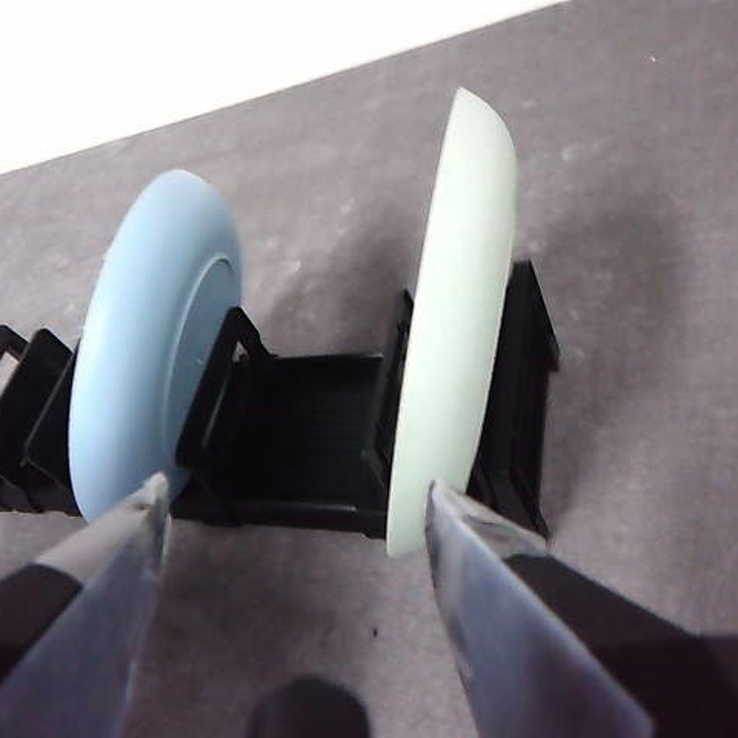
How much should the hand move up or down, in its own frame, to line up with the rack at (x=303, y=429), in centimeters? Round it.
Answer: down by 12
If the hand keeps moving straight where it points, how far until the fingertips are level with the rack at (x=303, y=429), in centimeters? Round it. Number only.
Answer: 28
